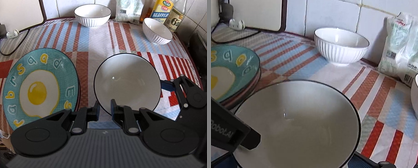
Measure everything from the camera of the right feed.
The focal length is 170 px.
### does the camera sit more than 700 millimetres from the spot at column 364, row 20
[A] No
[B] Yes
[A] No

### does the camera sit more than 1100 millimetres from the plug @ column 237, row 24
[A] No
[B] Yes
[A] No

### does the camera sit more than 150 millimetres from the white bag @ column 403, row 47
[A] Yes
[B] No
[A] Yes

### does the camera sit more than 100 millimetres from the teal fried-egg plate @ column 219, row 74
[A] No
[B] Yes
[B] Yes

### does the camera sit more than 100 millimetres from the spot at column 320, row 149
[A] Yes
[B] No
[A] Yes

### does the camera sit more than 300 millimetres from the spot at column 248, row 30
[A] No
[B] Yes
[B] Yes

